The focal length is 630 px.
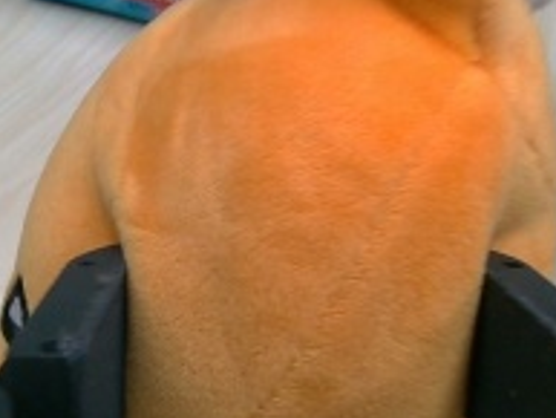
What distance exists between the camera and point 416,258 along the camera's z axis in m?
0.08

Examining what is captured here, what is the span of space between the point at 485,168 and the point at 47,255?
2.66 inches

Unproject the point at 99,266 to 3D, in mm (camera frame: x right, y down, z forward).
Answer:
(-25, 8, 86)

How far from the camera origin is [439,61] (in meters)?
0.09

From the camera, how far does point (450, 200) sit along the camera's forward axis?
84 mm

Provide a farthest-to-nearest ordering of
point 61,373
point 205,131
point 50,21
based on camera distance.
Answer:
point 50,21, point 205,131, point 61,373

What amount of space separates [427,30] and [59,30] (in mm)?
303

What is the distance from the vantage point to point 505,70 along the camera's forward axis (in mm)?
90

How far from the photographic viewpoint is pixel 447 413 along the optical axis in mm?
88

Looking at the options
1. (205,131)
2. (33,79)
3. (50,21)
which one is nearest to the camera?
(205,131)

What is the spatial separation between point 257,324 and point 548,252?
2.23 inches

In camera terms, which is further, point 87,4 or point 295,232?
point 87,4

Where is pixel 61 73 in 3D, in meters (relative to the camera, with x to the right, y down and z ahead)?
(-0.109, -0.068, 0.314)

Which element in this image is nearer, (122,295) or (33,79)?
(122,295)

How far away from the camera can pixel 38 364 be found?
6.3 cm

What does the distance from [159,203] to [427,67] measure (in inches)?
1.61

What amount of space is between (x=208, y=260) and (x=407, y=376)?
0.099 ft

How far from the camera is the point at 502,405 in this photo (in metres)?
0.08

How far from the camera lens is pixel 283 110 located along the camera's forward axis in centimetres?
8.5

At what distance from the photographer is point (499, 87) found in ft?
0.29

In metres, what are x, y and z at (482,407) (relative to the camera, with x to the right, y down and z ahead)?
(0.029, 0.028, 0.089)

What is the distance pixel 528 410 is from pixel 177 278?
4.8 centimetres

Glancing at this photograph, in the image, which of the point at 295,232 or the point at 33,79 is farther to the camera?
the point at 33,79
